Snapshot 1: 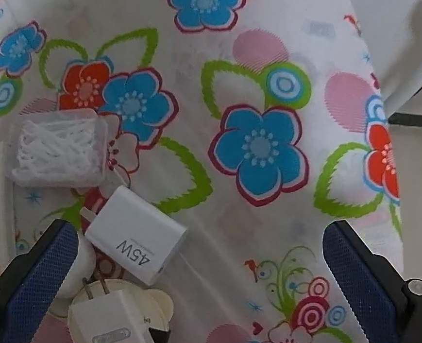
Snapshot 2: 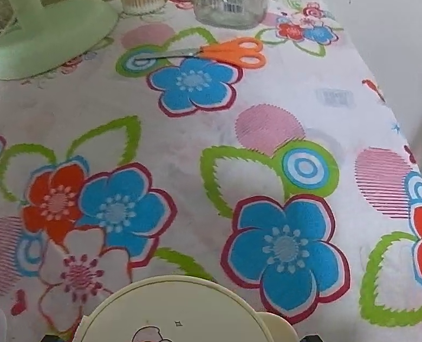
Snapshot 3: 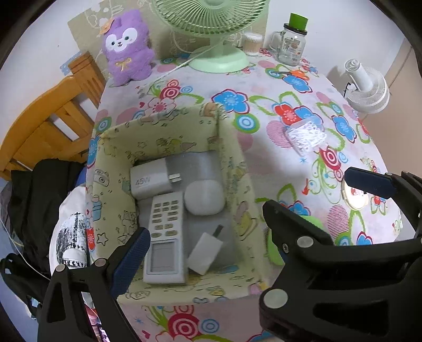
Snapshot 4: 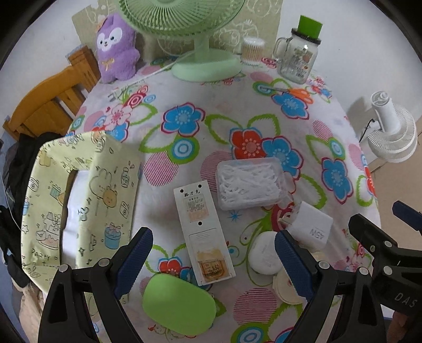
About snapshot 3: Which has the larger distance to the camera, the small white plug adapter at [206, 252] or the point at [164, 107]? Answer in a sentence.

The point at [164, 107] is further away.

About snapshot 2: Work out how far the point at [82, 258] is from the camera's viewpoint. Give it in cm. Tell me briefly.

About 20.0cm from the camera.

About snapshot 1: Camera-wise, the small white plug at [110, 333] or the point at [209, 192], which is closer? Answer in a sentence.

The nearer one is the small white plug at [110, 333].

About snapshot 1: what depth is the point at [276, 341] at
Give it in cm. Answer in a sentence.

I'd say 19.1cm.

